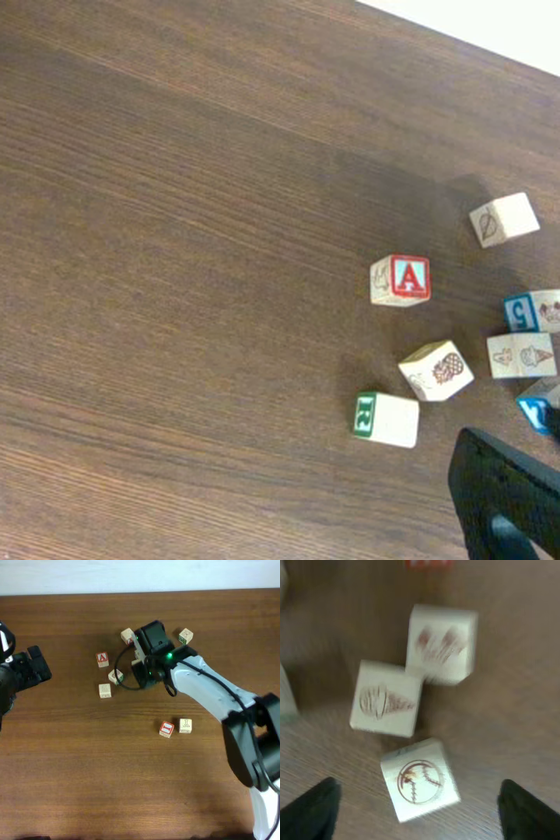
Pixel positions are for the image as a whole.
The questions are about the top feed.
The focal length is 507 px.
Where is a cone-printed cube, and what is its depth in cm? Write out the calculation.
Pixel: (521, 357)
Edge pixels: (521, 333), (521, 376)
Span in pixels = 376 - 333 = 43 px
True span ≈ 3.1 cm
Depth = focal length · true span / span in pixels = 507 · 3.1 / 43 = 36.6 cm
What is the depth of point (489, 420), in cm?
37.1
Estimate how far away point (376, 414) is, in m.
0.328
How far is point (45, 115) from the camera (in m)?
0.376
